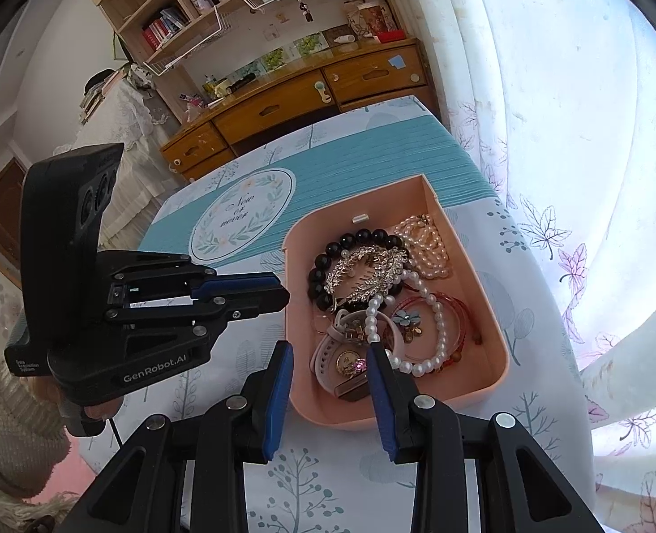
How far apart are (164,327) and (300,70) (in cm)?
100.1

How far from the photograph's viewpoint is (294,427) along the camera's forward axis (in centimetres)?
18.0

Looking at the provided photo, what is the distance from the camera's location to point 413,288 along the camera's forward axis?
205 mm

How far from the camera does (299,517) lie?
0.131 meters

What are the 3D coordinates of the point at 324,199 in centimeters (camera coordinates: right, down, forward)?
(-0.4, -8.3, 33.5)

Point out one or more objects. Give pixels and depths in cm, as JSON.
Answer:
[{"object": "pink watch", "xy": [332, 373], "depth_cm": 19.2}, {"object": "wooden dresser", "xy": [299, 101], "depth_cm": 88.5}]

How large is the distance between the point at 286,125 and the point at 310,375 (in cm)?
102.7

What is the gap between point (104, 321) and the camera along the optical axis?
0.099 m

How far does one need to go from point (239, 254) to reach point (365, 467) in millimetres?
281

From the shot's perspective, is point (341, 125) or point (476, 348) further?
point (341, 125)

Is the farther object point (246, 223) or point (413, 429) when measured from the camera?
point (246, 223)

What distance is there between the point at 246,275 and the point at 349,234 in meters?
0.116

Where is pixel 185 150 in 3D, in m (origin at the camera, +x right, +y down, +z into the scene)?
(-0.654, -0.547, 1.064)

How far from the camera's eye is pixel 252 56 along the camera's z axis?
114.0 cm

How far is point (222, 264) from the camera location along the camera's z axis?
342mm

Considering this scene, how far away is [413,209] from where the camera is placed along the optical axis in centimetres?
24.5

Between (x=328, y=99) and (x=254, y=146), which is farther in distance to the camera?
(x=254, y=146)

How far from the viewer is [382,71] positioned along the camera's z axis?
2.485ft
